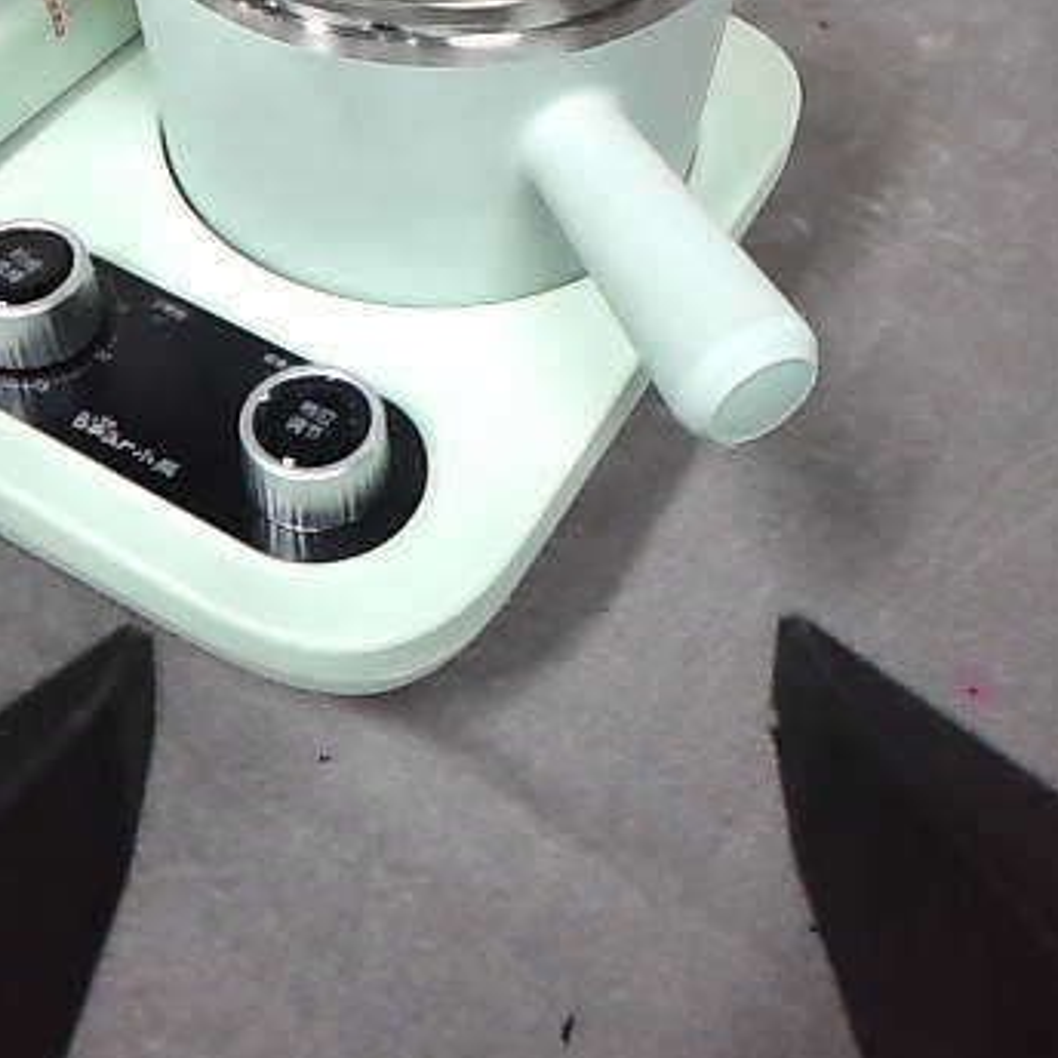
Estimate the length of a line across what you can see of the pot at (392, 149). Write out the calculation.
True size ≈ 13.9 cm
Edge pixels: (160, 93), (720, 37)
Size in pixels = √((720 − 160)² + (93 − 37)²) = 563 px
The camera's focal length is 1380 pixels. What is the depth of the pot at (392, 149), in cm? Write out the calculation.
Depth = focal length × true size ÷ size in pixels = 1380 × 13.9 ÷ 563 = 34.1 cm
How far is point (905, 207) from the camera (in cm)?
46.5
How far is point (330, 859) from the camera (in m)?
0.319
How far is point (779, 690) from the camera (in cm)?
11.9
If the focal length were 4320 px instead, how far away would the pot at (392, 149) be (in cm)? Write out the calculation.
Depth = focal length × true size ÷ size in pixels = 4320 × 13.9 ÷ 563 = 106.7 cm
